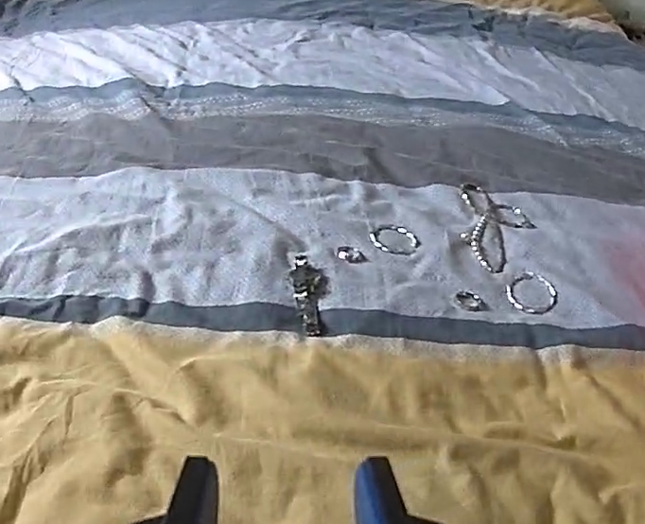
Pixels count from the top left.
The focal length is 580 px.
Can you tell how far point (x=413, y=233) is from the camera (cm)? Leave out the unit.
48.9
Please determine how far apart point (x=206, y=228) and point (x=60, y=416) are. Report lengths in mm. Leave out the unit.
203
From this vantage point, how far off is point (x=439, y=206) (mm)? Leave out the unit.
523
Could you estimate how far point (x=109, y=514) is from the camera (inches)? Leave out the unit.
10.5
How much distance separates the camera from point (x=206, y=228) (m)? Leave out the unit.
0.464
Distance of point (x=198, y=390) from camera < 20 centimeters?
no
